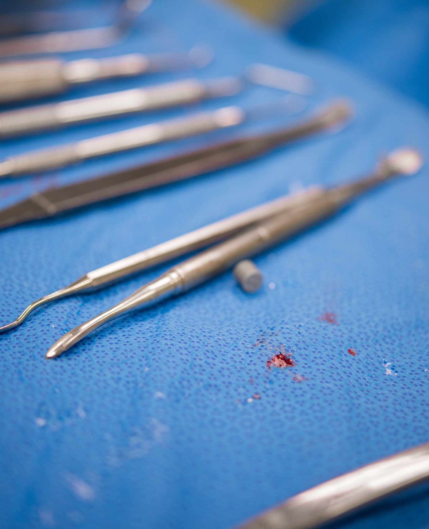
How far should the jaws open to grab the metal handle at [160, 132]?
Answer: 0.8 centimetres
Grasp planning: width of the double-ended dental instrument at [244, 246]?
Answer: 0.9 centimetres
What would you say the width of the small metal implant piece is?
Answer: 0.8 centimetres
How far into the scene is the metal handle at [160, 132], counting from the camera?
Answer: 23.5 centimetres
What is the depth value of the curved instrument tip at [405, 160]?
Answer: 23.8 centimetres
